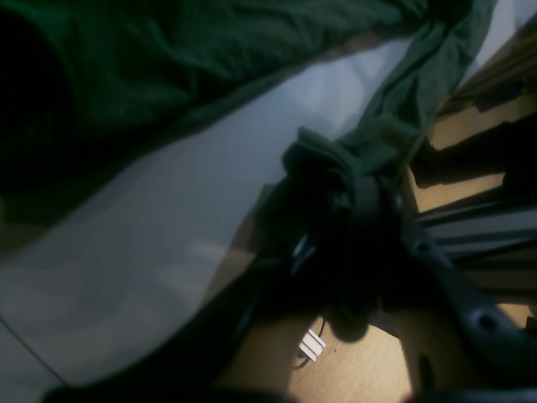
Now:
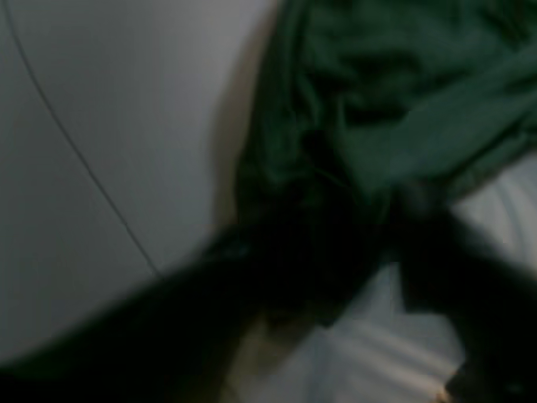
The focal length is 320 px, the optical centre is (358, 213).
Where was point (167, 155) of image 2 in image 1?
out of view
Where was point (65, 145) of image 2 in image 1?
out of view
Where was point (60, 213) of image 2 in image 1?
out of view
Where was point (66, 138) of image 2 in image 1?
out of view
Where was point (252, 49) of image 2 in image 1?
out of view
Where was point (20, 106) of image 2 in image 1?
out of view
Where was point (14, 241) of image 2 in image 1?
out of view
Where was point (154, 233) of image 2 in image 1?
out of view
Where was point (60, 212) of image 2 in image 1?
out of view
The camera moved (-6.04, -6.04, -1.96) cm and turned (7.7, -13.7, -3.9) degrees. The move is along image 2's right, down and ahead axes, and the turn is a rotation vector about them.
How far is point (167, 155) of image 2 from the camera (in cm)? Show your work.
Match in image 1: out of view, so can't triangulate
Depth ≈ 17.7 cm
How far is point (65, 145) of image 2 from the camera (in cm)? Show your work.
Match in image 1: out of view, so can't triangulate
Depth ≈ 15.9 cm
